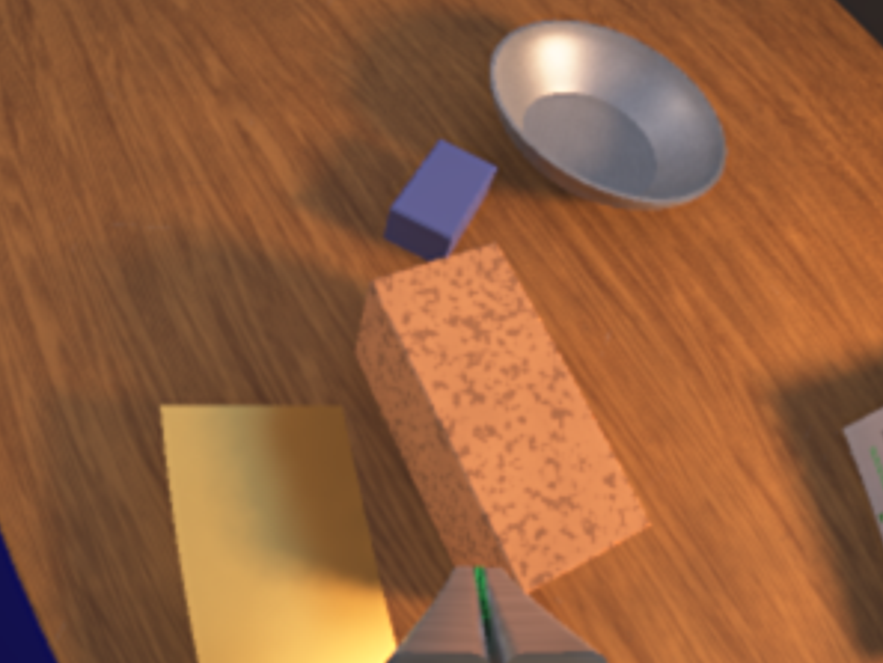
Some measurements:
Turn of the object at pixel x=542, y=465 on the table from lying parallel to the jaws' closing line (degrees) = 63
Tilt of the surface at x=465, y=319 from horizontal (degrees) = 0
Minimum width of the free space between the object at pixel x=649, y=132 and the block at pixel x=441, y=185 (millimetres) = 16
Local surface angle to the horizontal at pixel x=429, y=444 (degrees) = 90
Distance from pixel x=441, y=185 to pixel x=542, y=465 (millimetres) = 147
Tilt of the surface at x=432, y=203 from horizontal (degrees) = 0
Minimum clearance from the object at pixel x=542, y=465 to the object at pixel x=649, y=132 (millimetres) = 75
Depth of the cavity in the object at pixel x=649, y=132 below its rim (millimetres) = 35
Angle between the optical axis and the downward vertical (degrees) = 29
